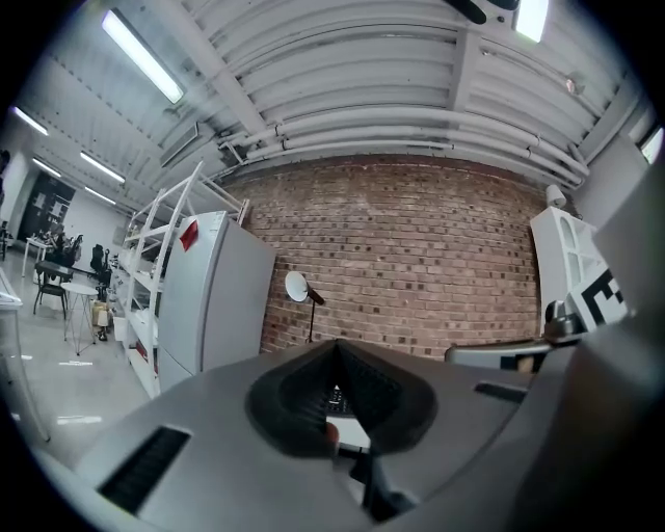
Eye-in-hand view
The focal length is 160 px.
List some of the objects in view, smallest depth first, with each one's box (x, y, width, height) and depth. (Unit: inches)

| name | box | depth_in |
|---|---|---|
| white refrigerator | [158, 211, 117, 182] | 25.9 |
| white floor lamp | [285, 271, 40, 72] | 29.6 |

